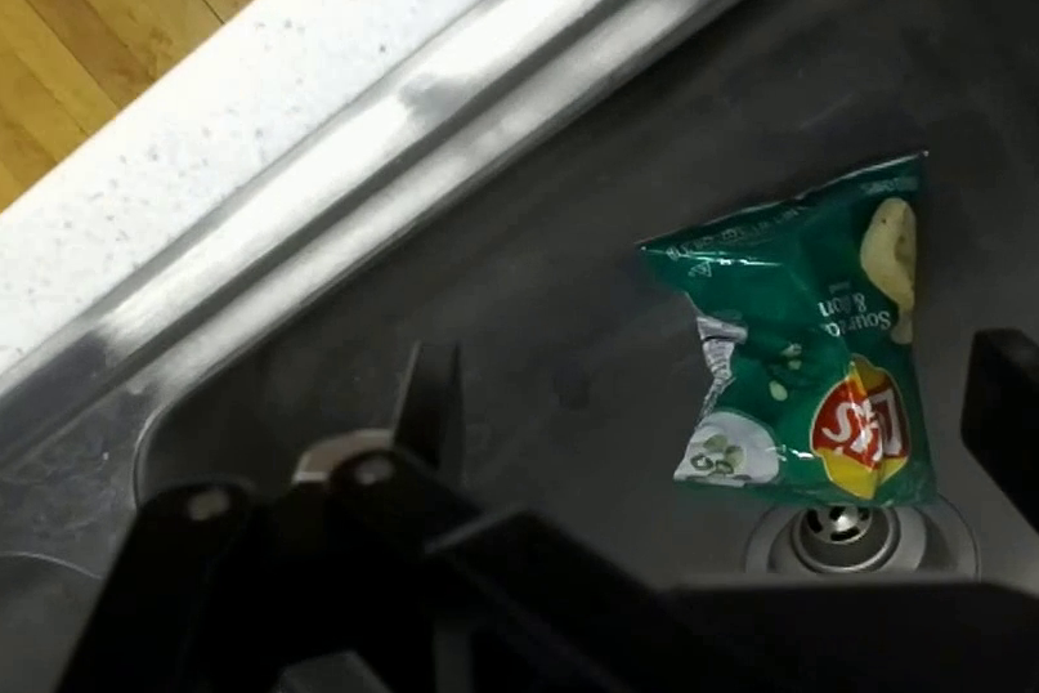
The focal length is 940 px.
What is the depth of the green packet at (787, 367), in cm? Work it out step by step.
True span ≈ 11.6 cm
Edge pixels: (782, 200), (791, 498)
Apparent span = √((791 - 782)² + (498 - 200)²) = 298 px
Distance from the camera = focal length × true span / apparent span = 940 × 11.6 / 298 = 36.6 cm
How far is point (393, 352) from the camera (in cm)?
44.1
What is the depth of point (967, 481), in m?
0.450
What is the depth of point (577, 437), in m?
0.452
